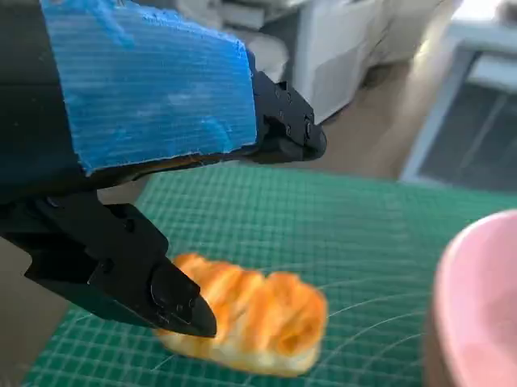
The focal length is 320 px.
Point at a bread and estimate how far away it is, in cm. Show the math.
Location: (271, 318)
Endpoints: (232, 367), (252, 271)
Size in the image = sqrt((252 - 232)**2 + (367 - 271)**2) = 98 px
Physical size ~ 6.2 cm
Distance from the camera = focal length * physical size / size in the image = 320 * 6.2 / 98 = 20.2 cm
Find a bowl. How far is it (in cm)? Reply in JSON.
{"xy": [453, 356], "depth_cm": 13.4}
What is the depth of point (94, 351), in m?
0.22
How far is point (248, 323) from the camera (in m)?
0.19
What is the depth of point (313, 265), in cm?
28.4
